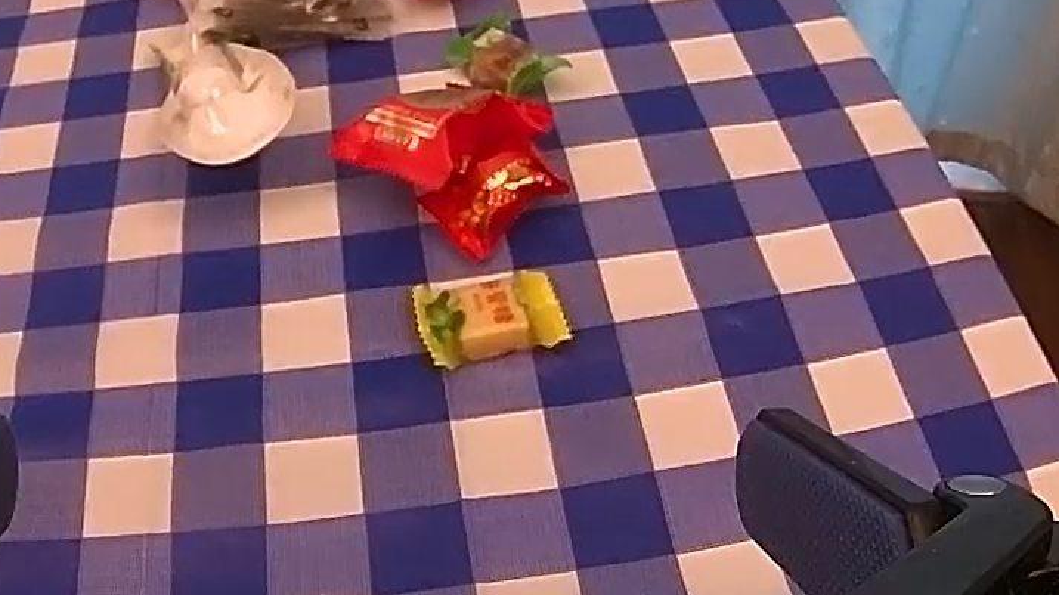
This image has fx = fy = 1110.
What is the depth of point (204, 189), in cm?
41.0
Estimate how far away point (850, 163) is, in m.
0.384
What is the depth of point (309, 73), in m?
0.453
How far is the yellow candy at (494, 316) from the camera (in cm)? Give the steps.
Actual size ≈ 4.7 cm
Endpoints: (415, 333), (560, 302)
Size in pixels = √((560 - 415)² + (333 - 302)²) = 148 px
Depth = focal length · actual size / size in pixels = 1110 · 4.7 / 148 = 35.2 cm
